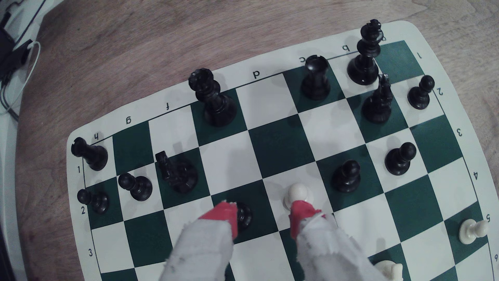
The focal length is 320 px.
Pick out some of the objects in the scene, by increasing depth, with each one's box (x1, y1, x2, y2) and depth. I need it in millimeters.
- white chess pawn: [459, 219, 489, 245], 169 mm
- black chess pawn: [332, 160, 361, 193], 188 mm
- black chess pawn: [385, 142, 417, 175], 193 mm
- green white chessboard: [67, 21, 499, 281], 196 mm
- black chess pawn: [237, 202, 252, 232], 201 mm
- black chess pawn: [362, 74, 393, 124], 203 mm
- black chess pawn: [155, 151, 198, 194], 203 mm
- white chess pawn: [284, 183, 313, 210], 203 mm
- black chess pawn: [408, 75, 435, 110], 207 mm
- black chess pawn: [118, 173, 153, 201], 213 mm
- black chess pawn: [301, 55, 331, 100], 213 mm
- black chess pawn: [347, 19, 384, 85], 215 mm
- black chess pawn: [77, 189, 109, 214], 216 mm
- black chess pawn: [188, 68, 237, 127], 220 mm
- black chess pawn: [71, 137, 108, 171], 224 mm

